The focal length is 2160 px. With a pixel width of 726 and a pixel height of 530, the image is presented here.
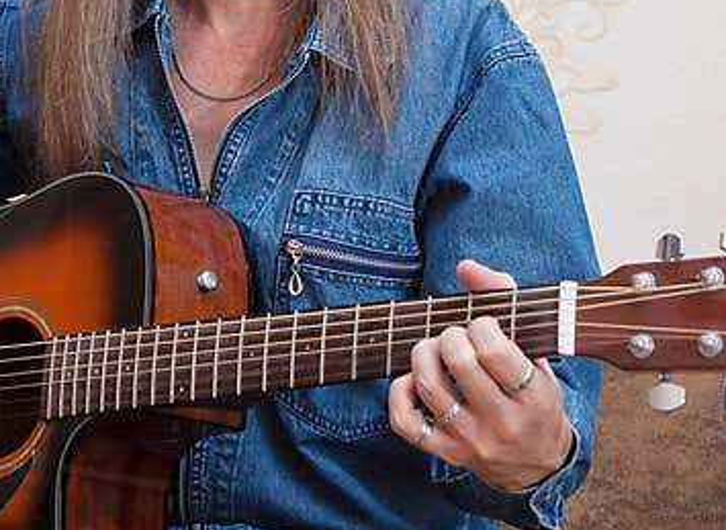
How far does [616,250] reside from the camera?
2.47 meters

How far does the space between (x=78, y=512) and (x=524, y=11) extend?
1.05 metres

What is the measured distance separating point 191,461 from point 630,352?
1.47 ft

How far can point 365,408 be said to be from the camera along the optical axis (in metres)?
1.71

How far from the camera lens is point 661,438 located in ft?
7.34

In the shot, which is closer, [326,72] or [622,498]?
[326,72]

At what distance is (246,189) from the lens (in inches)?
70.2

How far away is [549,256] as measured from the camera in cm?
167

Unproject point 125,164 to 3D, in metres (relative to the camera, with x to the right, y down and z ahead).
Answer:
(-0.20, -0.08, 1.84)

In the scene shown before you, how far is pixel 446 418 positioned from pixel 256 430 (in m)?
0.31

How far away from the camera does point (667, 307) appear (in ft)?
4.69

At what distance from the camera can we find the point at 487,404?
1454mm

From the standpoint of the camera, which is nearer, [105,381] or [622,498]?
[105,381]

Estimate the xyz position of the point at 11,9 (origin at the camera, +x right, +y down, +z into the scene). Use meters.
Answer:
(-0.32, -0.24, 2.00)

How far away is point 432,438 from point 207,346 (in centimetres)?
21

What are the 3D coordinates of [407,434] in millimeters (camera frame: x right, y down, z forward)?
(31, 116, 1481)

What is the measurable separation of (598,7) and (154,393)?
1.04 m

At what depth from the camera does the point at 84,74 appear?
72.7 inches

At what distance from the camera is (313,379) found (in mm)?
1545

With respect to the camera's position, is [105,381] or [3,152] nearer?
[105,381]

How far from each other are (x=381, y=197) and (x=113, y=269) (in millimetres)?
221
